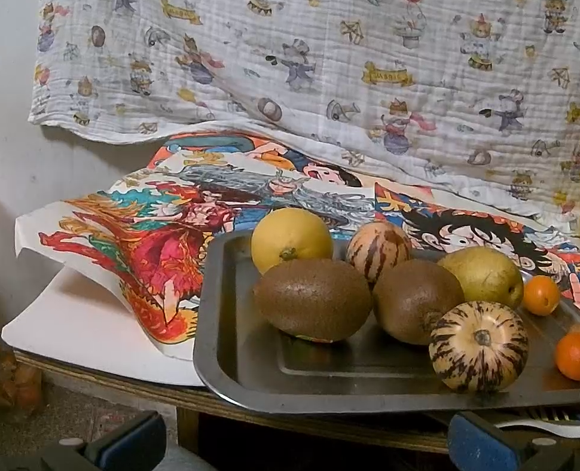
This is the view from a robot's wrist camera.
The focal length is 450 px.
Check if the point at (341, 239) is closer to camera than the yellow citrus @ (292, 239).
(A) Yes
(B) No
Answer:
B
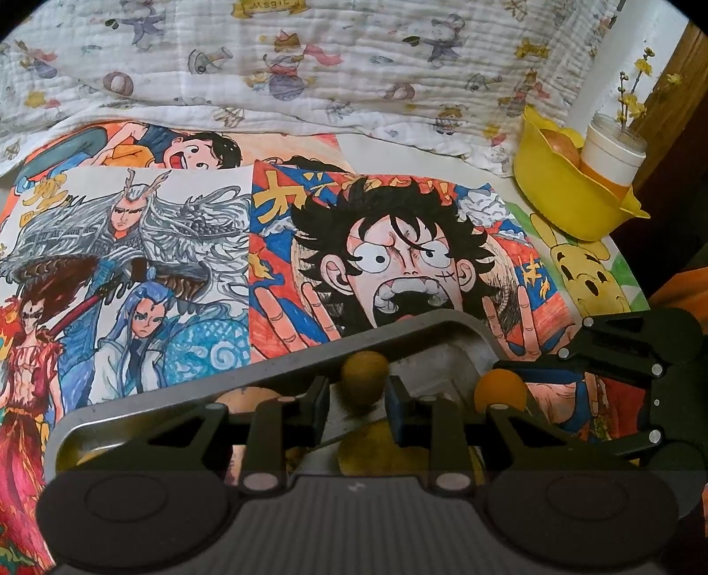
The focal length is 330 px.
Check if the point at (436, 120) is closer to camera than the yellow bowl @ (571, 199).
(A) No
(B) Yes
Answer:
A
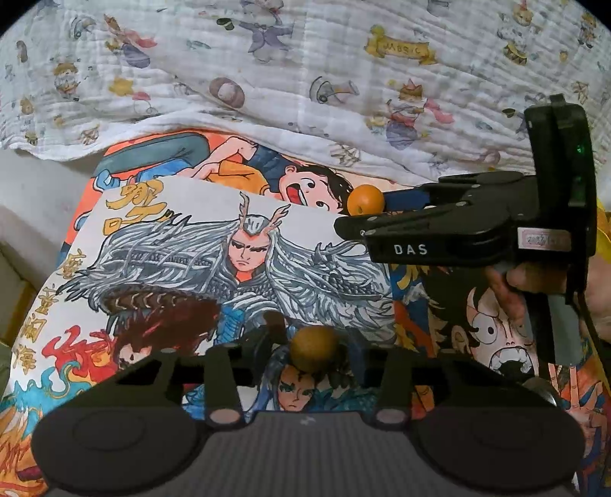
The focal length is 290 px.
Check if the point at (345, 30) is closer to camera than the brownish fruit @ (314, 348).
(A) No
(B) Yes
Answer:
A
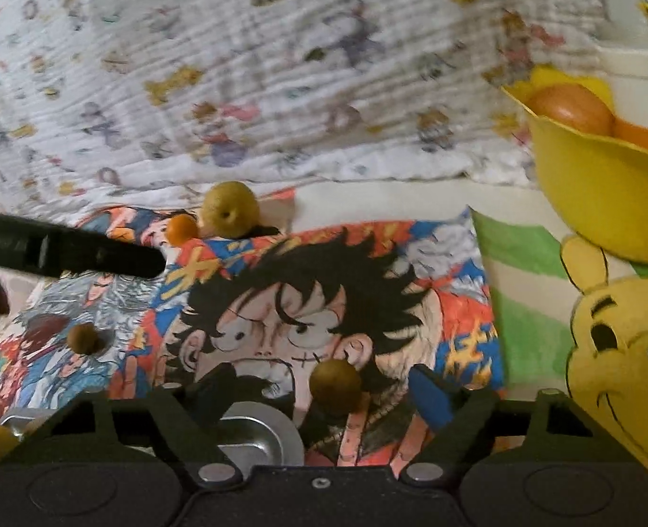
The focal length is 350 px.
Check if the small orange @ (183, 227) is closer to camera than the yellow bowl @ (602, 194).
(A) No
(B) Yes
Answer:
A
